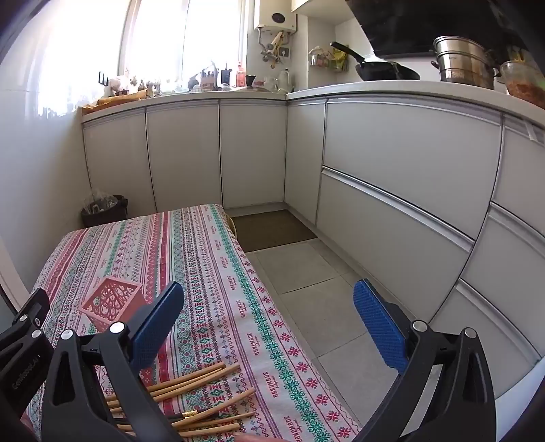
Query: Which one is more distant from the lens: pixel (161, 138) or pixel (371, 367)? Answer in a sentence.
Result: Pixel (161, 138) is more distant.
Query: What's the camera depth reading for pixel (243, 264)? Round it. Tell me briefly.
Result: Maybe 17 inches.
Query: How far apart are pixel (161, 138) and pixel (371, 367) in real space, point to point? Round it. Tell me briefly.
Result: Best guess: 52 inches.
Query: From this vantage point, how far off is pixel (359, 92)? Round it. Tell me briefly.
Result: Somewhere near 23 inches.
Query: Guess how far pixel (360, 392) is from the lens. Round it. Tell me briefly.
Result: Estimated at 16 inches.
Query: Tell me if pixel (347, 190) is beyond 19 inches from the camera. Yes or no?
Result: yes
